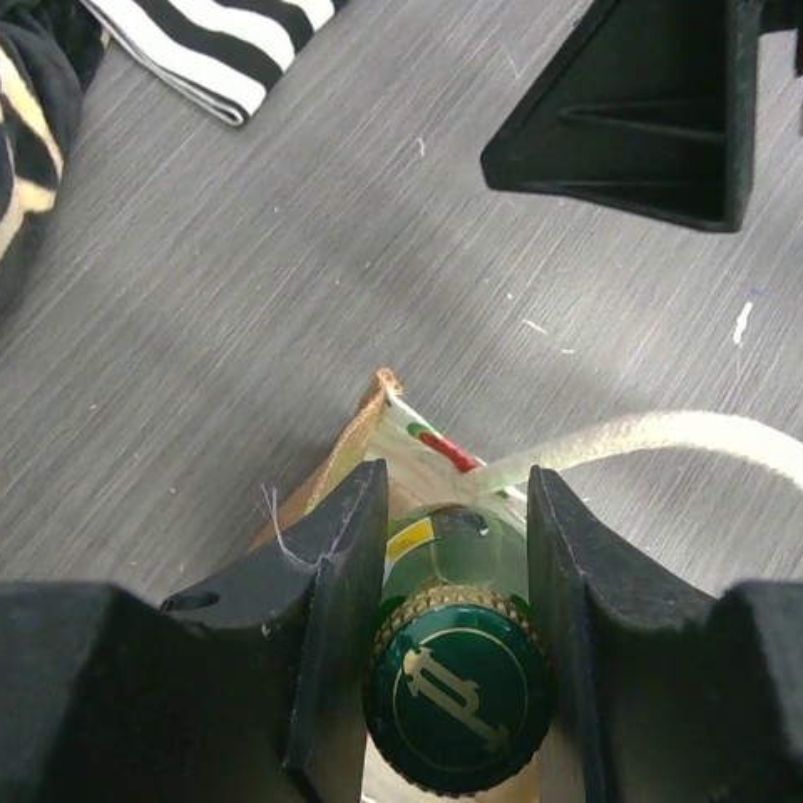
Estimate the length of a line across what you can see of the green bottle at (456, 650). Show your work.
Physical size ≈ 2.4 cm
Edge pixels: (373, 650), (541, 650)
Apparent size = 541 − 373 = 168 px
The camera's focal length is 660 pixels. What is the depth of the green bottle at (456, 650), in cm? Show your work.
Depth = focal length × physical size / apparent size = 660 × 2.4 / 168 = 9.4 cm
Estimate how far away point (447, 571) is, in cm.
12.3
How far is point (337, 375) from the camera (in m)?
0.389
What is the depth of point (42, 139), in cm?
32.2
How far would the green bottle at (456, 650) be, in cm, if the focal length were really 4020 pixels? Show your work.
Depth = focal length × physical size / apparent size = 4020 × 2.4 / 168 = 57.4 cm
